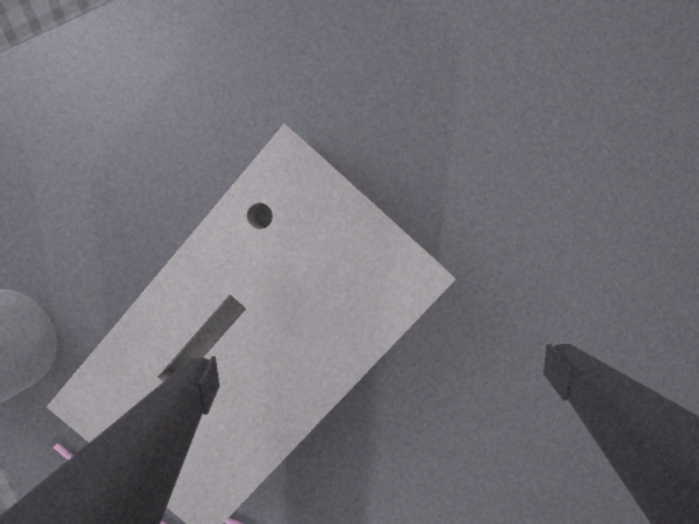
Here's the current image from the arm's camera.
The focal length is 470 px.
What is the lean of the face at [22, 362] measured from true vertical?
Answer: about 1°
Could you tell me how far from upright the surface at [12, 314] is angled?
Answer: about 1°
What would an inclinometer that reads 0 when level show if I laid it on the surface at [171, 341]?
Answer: about 0°
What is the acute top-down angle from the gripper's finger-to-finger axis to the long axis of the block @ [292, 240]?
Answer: about 46°
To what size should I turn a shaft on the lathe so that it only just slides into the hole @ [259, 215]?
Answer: about 0.014 metres
